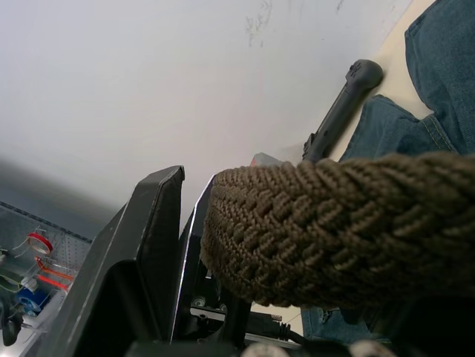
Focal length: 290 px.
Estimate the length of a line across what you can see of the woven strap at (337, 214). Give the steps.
Physical size ≈ 3.1 cm
Edges: (334, 162), (345, 307)
Apparent size = √((345 - 334)² + (307 - 162)²) = 145 px
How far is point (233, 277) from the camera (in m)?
0.068
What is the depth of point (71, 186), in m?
0.963
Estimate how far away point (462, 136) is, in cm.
24.0
